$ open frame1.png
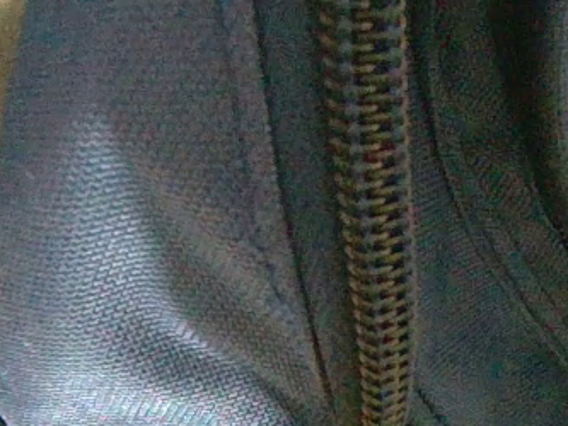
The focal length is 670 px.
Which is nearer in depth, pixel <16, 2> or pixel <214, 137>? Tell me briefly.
Of pixel <214, 137> and pixel <16, 2>, the one nearer the lens is pixel <214, 137>.

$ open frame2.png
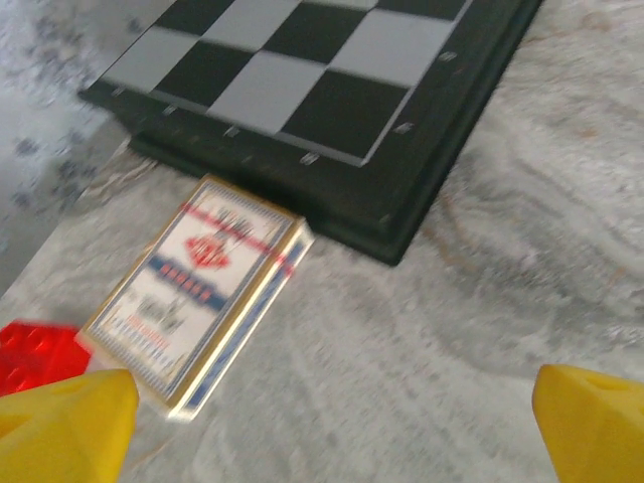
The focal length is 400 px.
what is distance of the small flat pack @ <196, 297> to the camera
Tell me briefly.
Measured from the camera, the small flat pack @ <196, 297> is 6.3 inches away.

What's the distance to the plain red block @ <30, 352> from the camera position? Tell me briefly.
The distance between the lens and the plain red block @ <30, 352> is 6.4 inches.

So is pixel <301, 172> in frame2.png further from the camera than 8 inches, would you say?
no

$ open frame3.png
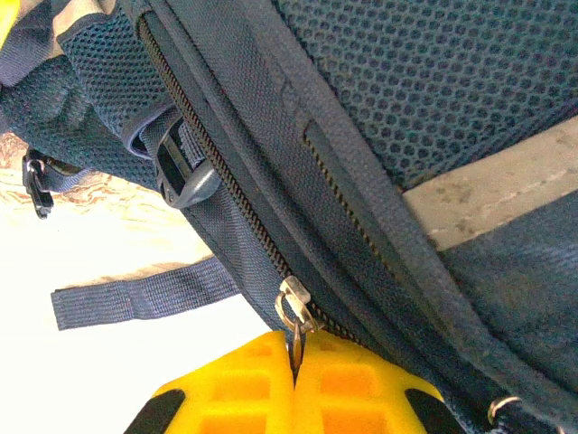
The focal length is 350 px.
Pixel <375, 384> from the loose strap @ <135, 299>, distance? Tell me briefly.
A straight line from pixel <375, 384> to the loose strap @ <135, 299> would be 6.9 inches long.

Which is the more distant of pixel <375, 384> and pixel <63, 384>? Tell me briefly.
Comparing pixel <375, 384> with pixel <63, 384>, the object at greater depth is pixel <63, 384>.

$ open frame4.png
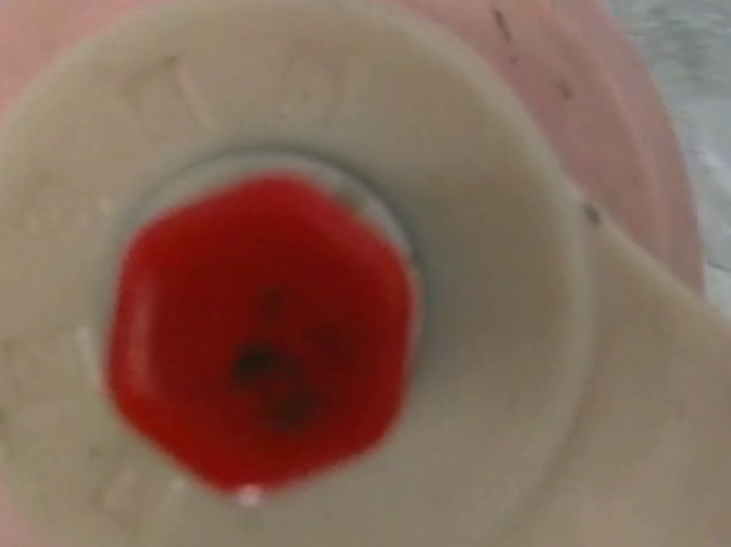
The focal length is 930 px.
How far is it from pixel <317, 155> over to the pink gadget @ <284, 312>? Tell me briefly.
Measured in 3D, the distance from pixel <317, 155> to the pink gadget @ <284, 312> is 0.4 inches.

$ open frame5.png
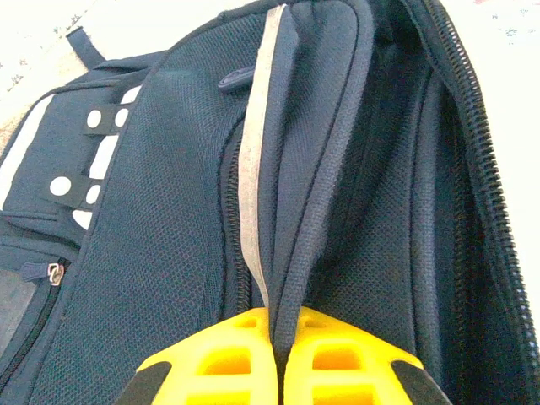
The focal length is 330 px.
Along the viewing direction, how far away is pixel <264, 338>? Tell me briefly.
The camera is separated from pixel <264, 338> by 2.8 inches.

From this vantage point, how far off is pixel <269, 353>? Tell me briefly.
The range from the camera to pixel <269, 353> is 2.6 inches.

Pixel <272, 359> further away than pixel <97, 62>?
no

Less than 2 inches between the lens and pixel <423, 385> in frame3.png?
no

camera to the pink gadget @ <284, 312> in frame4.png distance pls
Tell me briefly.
The distance from the camera to the pink gadget @ <284, 312> in frame4.png is 2.0 inches.

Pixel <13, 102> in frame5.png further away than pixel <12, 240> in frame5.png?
yes

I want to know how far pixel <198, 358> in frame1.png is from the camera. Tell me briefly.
In camera coordinates, pixel <198, 358> in frame1.png has a depth of 3.7 inches.

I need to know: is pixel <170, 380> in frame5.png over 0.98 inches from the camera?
yes

